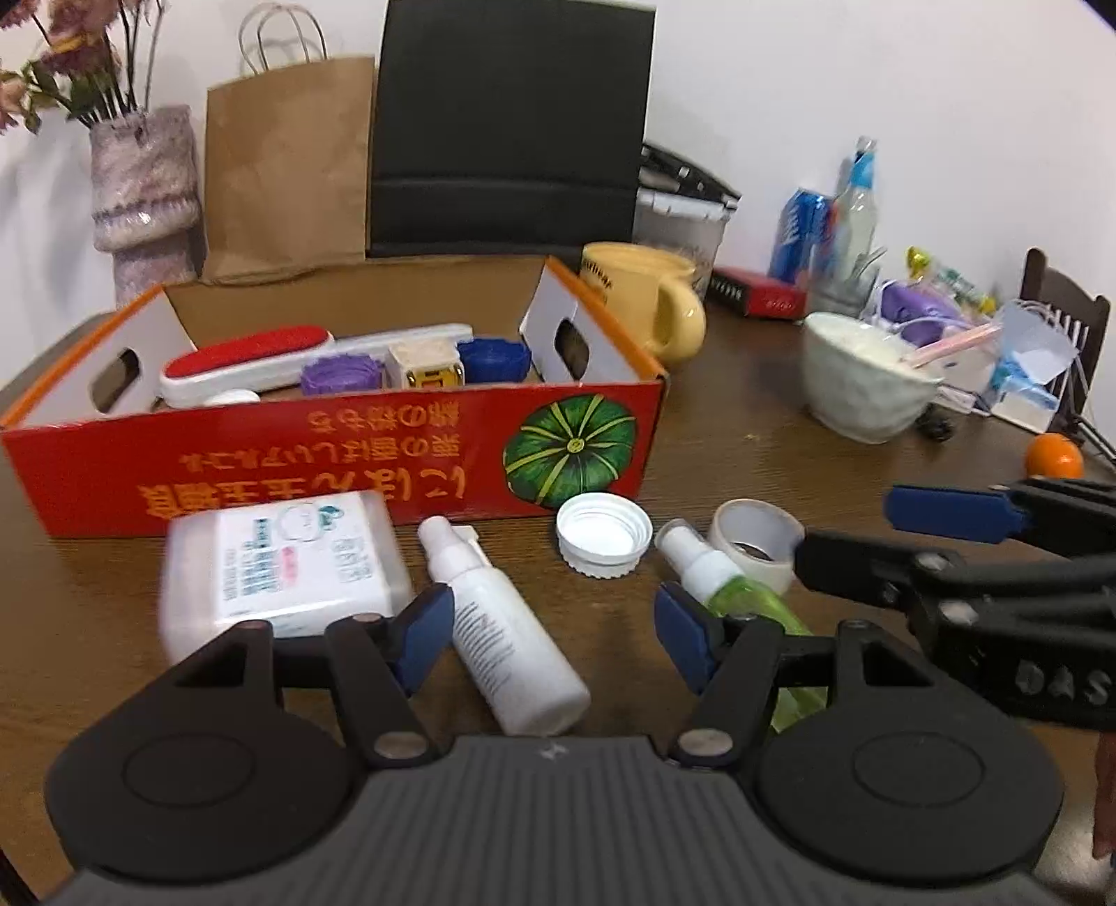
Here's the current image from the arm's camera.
What's the depth of the white spray bottle near (503, 635) in this frame? Measure in cm. Format: JSON

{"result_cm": 15.9}

What's the depth of the red lint brush in this frame? Measure in cm. Format: JSON

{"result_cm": 29.5}

What's the depth of the white rectangular bottle near (280, 565) in this frame? Measure in cm. Format: JSON

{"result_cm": 14.5}

What's the depth of the red cardboard box in this frame? Measure in cm. Format: JSON

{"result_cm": 19.7}

What's the depth of the white cap in this frame? Measure in cm. Format: JSON

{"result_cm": 21.7}

What width must the gripper clear to close on the white cap? Measure in cm. Format: JSON

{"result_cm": 4.2}

How far does the white cap near (602, 534) sit from the red lint brush near (245, 356)? Measure in cm. Format: JSON

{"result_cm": 25.8}

